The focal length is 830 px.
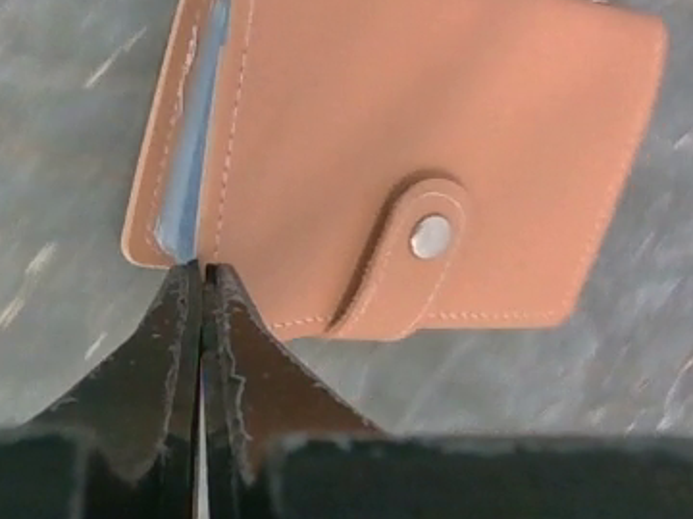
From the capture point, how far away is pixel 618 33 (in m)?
0.189

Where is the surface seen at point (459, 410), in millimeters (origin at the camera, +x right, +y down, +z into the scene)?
(30, 41, 243)

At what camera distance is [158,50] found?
15.6 centimetres

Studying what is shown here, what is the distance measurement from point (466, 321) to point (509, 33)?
2.57 inches

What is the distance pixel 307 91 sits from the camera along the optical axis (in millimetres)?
153

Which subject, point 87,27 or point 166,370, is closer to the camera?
point 166,370

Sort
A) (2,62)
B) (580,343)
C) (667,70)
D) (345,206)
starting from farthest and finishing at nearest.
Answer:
(580,343)
(667,70)
(345,206)
(2,62)

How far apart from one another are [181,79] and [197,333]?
0.064 m

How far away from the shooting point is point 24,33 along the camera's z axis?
0.142 meters

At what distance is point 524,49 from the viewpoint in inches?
6.90

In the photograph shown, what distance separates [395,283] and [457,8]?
0.057 m

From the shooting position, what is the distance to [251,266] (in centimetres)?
16.2

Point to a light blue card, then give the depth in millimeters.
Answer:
(199, 118), 152 millimeters

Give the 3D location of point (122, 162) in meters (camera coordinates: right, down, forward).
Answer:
(-0.045, -0.019, 0.163)

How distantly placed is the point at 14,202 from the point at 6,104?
20mm

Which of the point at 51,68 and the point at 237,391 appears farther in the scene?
the point at 51,68

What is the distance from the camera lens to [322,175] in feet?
0.527

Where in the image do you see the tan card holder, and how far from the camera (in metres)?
(420, 135), 0.168 metres

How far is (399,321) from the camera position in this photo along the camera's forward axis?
18.4cm
